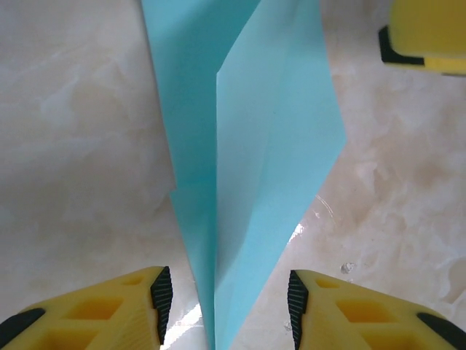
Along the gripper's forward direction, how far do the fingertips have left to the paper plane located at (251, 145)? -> about 7.2 centimetres
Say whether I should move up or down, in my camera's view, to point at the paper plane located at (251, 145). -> up
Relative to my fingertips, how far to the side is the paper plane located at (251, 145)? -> 1.1 centimetres to the right
